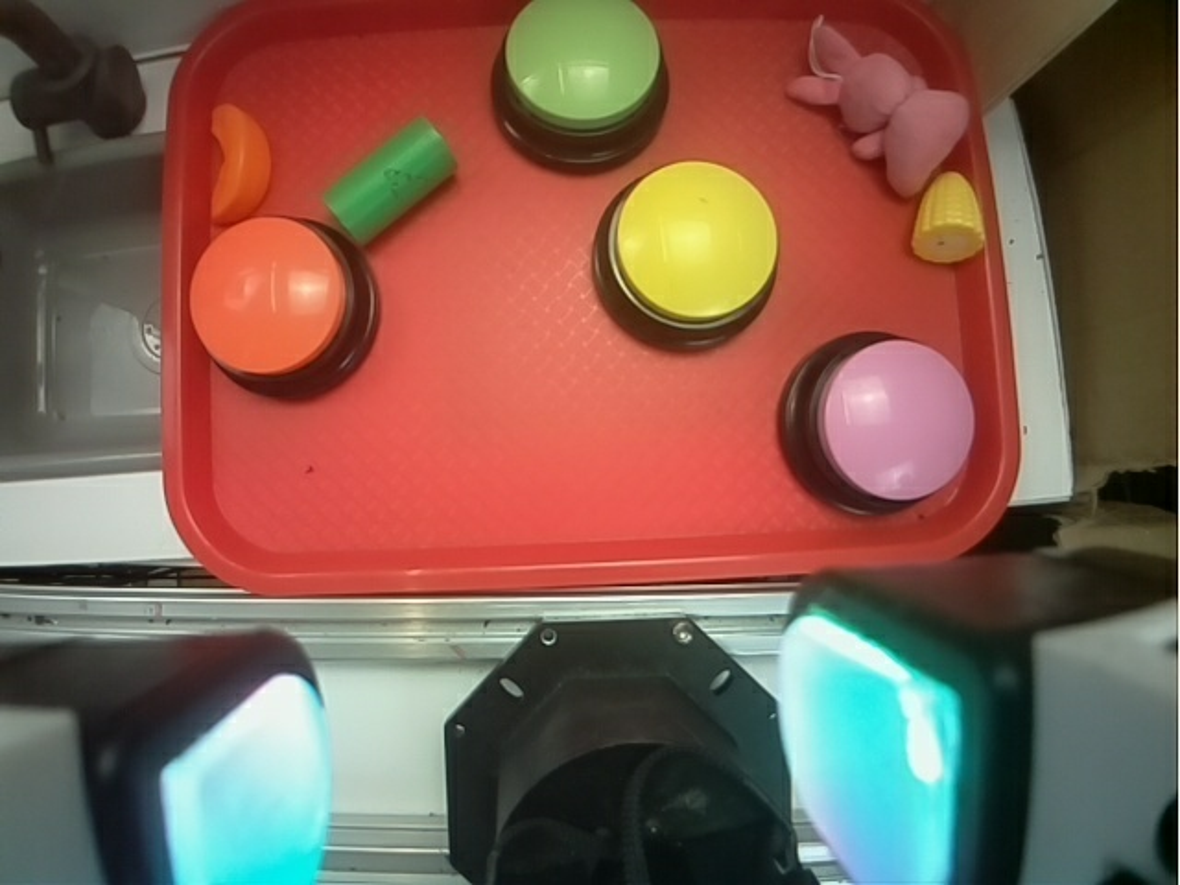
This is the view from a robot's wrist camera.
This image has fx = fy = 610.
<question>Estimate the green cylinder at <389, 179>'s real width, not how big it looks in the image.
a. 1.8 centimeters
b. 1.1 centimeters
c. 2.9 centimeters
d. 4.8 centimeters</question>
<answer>c. 2.9 centimeters</answer>
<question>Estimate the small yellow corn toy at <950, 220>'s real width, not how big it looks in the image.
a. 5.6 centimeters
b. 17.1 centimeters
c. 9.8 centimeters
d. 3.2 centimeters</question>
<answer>d. 3.2 centimeters</answer>
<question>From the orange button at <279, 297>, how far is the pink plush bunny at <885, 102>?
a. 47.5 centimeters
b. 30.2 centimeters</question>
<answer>b. 30.2 centimeters</answer>
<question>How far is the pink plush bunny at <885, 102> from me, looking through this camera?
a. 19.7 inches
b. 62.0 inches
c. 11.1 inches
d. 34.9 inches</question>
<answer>c. 11.1 inches</answer>
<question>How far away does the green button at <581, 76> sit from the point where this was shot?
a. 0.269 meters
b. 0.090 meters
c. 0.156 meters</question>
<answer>a. 0.269 meters</answer>
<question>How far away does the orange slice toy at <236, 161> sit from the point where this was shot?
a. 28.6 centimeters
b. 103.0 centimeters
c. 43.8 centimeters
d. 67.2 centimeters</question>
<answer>a. 28.6 centimeters</answer>
